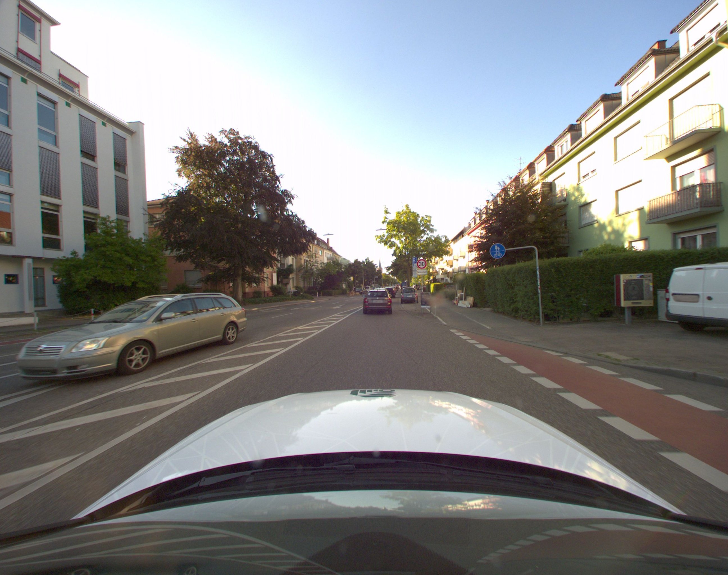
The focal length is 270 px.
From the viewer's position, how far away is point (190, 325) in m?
6.40

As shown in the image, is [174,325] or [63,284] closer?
[174,325]

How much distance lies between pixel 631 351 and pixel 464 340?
361cm

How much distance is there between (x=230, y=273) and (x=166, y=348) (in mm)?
26105

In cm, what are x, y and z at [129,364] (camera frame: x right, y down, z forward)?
(-443, 143, 504)

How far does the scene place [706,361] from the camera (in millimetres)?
5067

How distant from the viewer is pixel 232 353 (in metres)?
6.61

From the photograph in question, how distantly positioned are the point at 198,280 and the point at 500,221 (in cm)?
2845

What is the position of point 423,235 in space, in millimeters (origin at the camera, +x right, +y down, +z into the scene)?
(6037, -5513, 29910)

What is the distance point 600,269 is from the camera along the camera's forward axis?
9791 mm

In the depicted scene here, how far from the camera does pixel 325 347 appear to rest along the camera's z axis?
23.4 ft

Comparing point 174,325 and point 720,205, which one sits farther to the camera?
point 720,205

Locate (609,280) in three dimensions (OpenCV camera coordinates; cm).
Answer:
(871, -18, 986)

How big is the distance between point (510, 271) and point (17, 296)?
3007cm

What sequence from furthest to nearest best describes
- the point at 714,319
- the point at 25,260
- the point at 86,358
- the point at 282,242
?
the point at 282,242 → the point at 25,260 → the point at 714,319 → the point at 86,358

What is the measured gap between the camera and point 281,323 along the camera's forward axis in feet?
41.0

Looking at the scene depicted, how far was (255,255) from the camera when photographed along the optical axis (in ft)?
80.2

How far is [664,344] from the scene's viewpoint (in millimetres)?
6308

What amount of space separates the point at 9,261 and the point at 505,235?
111 ft

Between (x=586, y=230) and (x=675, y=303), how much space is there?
13.0 m

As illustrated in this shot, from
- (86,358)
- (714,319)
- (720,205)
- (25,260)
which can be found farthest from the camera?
(25,260)

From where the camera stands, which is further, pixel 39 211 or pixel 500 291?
pixel 39 211

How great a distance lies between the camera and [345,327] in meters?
10.8
